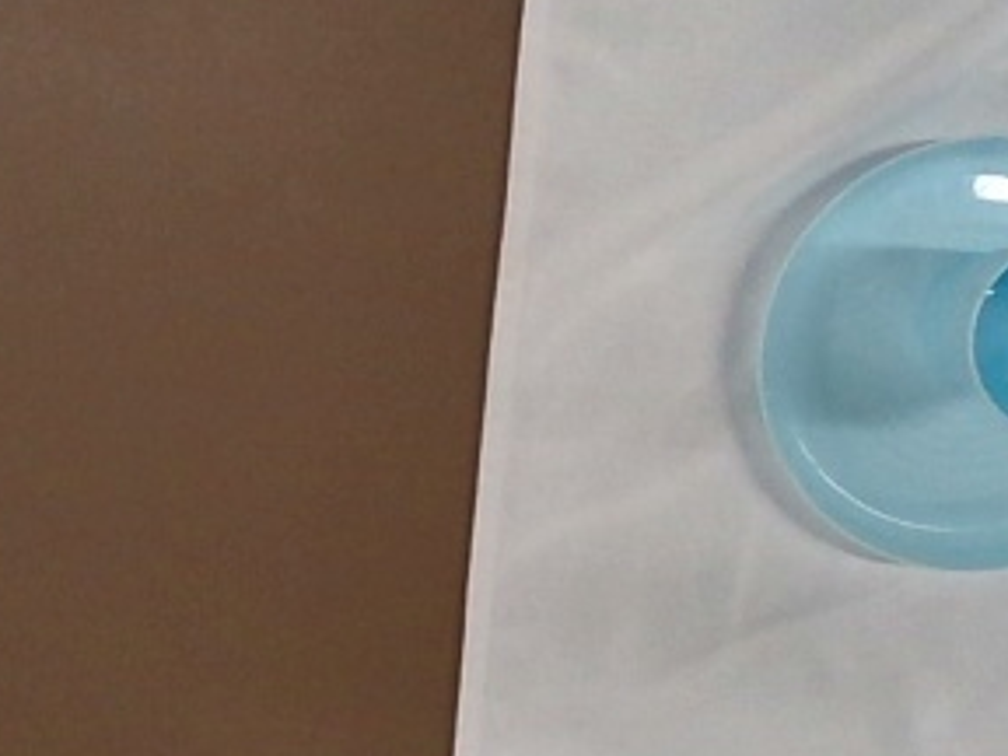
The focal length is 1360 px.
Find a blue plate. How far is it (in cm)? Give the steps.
Location: (936, 481)
Edge pixels: (959, 569), (1007, 141)
Size in pixels = √((1007 - 959)² + (569 - 141)²) = 431 px
True size ≈ 18.3 cm
Distance = focal length · true size / size in pixels = 1360 · 18.3 / 431 = 57.7 cm
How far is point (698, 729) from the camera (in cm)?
61.5
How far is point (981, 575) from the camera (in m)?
0.594
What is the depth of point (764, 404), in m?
0.585
